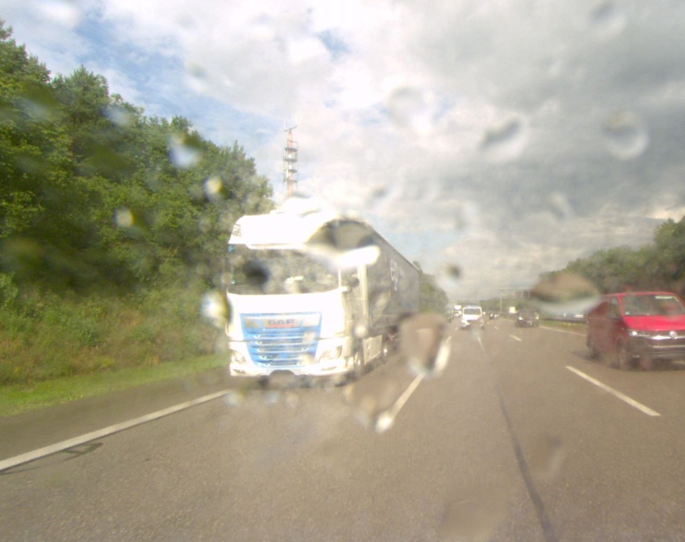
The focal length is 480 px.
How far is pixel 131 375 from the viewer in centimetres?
1750

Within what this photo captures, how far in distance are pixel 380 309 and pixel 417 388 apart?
4025mm

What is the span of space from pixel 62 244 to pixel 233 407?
15089 millimetres

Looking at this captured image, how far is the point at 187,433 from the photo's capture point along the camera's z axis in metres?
7.63

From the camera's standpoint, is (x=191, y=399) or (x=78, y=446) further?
(x=191, y=399)

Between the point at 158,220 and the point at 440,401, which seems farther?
the point at 158,220

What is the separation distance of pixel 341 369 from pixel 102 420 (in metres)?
4.08

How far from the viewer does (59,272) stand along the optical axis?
2264 cm

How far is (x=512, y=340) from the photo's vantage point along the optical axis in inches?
890

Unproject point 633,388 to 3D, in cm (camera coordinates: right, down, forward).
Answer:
(561, 224, 795)

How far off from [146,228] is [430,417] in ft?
83.3

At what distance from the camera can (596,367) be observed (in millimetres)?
11116

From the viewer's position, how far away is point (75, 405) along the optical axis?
38.4 ft

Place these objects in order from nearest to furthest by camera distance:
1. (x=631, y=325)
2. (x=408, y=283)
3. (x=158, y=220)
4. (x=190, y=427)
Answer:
(x=190, y=427)
(x=631, y=325)
(x=408, y=283)
(x=158, y=220)

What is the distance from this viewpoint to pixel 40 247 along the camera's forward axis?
2483 centimetres

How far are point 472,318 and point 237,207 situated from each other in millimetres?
19759

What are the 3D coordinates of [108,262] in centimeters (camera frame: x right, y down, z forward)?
(-926, -19, 2368)

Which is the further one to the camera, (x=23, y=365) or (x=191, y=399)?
(x=23, y=365)

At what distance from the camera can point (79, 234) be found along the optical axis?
81.9ft

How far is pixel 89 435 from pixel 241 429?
223 centimetres

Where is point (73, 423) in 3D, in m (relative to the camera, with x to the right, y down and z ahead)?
(-4.27, 2.63, 9.29)

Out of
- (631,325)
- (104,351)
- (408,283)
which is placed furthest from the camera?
(408,283)

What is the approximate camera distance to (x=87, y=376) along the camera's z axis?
16225mm
